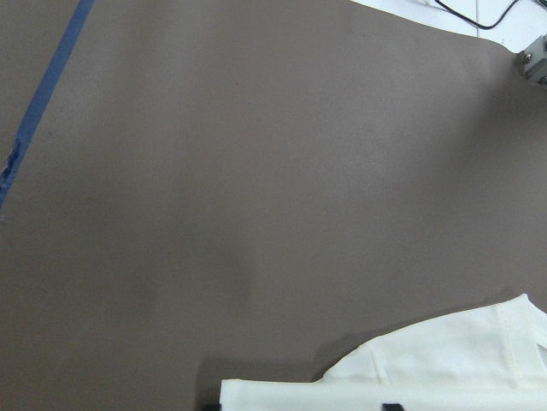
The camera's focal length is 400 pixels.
Judging by eye, the point at x=56, y=211 is 24 centimetres from the camera.
Measured from the camera, the point at x=247, y=376 is 23 centimetres away.
When the point at x=411, y=105 and the point at x=417, y=386 are compared by camera distance, the farther is the point at x=411, y=105.
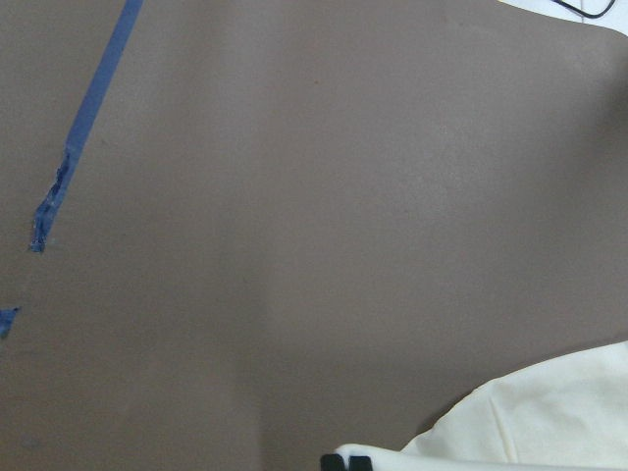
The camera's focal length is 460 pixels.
Judging by eye, the point at x=382, y=390 is 23 centimetres from the camera.
Measured from the camera, the point at x=124, y=198 is 24 centimetres away.
When the point at x=370, y=263 and the point at x=497, y=76 are compared by camera distance, the farther is the point at x=497, y=76.
